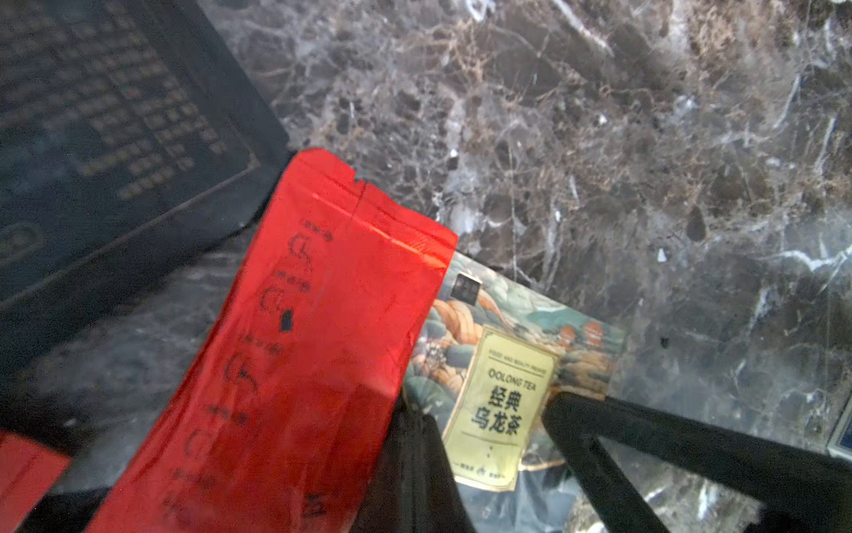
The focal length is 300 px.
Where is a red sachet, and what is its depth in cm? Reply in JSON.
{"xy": [258, 452], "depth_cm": 6.9}
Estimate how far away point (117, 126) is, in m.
0.061
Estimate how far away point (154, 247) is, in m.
0.064
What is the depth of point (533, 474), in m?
0.118
